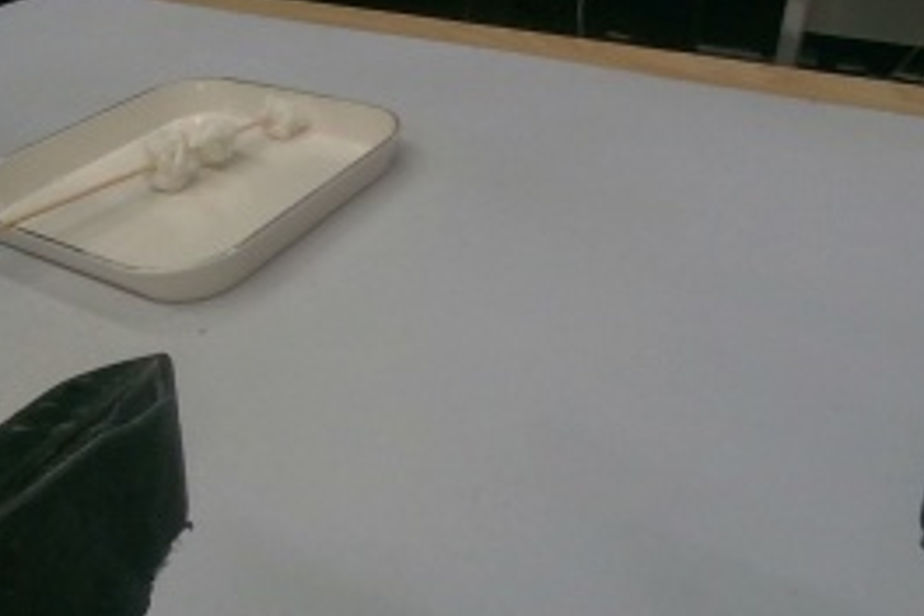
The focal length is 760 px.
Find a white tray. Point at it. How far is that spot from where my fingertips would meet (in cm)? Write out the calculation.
Where the fingertips would meet: at (535, 387), depth ≈ 11.2 cm
White tray: at (124, 218), depth ≈ 32.1 cm
Forward = object depth − fingertip depth = 32.1 − 11.2 = 20.9 cm
Right of the fingertips ≈ -15.7 cm
Down from the fingertips ≈ -5.9 cm
Distance = √(forward² + right² + down²) = √(20.9² + (-15.7)² + (-5.9)²) = 26.8 cm
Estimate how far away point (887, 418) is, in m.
0.216
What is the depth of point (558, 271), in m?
0.279
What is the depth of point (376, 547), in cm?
19.1
